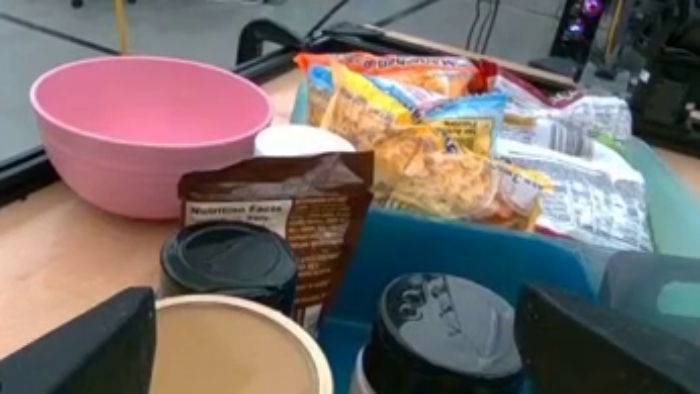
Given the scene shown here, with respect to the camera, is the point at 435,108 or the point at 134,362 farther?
the point at 435,108

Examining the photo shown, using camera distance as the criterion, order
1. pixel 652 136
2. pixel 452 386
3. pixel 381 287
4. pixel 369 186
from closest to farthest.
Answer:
pixel 452 386
pixel 369 186
pixel 381 287
pixel 652 136

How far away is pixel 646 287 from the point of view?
333mm

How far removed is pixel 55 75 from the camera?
1.339 ft

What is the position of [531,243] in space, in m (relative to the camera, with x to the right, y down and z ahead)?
(0.088, 0.023, 0.336)

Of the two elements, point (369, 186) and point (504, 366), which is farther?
point (369, 186)

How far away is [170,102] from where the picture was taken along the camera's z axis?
46.3 centimetres

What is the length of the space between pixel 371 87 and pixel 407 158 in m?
0.046

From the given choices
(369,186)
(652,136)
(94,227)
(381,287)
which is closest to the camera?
(369,186)

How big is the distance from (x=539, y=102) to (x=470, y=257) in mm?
169

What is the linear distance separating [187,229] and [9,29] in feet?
12.228

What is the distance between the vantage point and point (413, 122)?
0.353 meters

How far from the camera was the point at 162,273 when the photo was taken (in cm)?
19.8

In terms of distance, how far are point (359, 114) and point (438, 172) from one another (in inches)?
1.99

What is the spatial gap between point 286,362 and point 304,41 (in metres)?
0.609

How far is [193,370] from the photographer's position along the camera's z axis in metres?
0.171

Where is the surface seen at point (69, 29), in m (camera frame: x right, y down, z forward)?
(-1.569, -0.942, 3.499)

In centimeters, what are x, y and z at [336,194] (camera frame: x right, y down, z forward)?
(-0.6, -0.1, 25.6)

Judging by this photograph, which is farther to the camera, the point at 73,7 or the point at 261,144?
the point at 73,7

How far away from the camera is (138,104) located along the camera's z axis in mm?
457

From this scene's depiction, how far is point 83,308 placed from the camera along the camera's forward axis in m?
0.327

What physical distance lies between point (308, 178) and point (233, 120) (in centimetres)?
21.2

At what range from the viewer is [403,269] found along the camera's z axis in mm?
343
